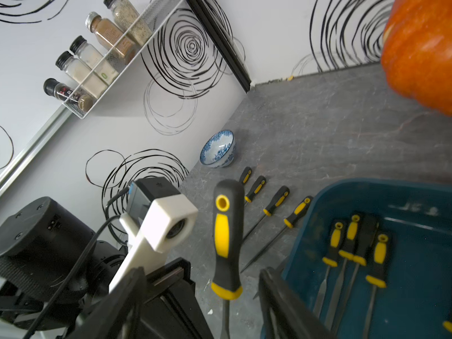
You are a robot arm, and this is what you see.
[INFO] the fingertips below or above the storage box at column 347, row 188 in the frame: below
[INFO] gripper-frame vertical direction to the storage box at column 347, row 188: down
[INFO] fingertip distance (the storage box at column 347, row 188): 244 mm
